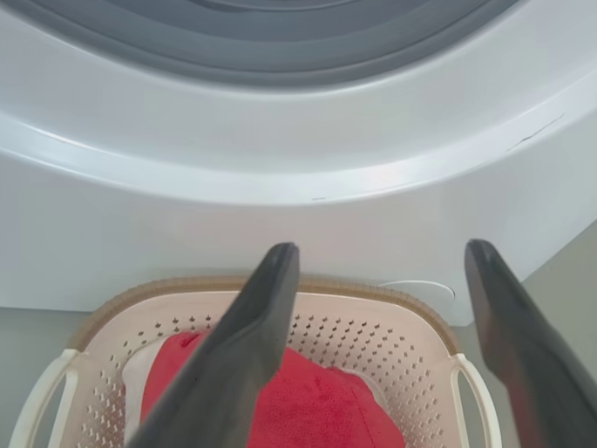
1. Not the pixel distance, the real one: how far is the spot at pixel (262, 53) from the basket at (90, 329)? No need to be exact.
23 centimeters
